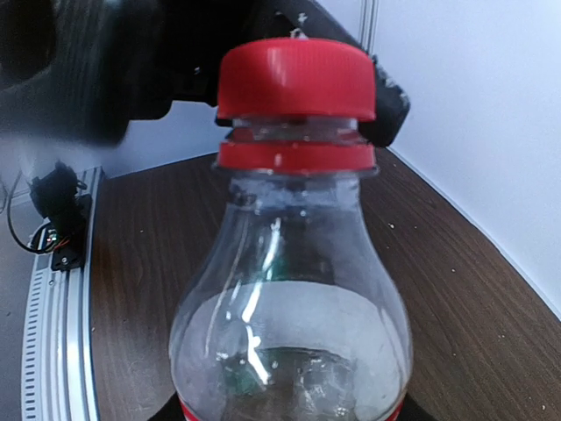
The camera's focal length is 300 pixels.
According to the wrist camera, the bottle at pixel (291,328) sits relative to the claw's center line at 0.041 m up.
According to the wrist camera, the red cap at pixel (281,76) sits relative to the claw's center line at 0.089 m up.
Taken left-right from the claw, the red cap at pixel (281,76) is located 0.002 m left.
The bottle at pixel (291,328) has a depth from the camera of 0.058 m.
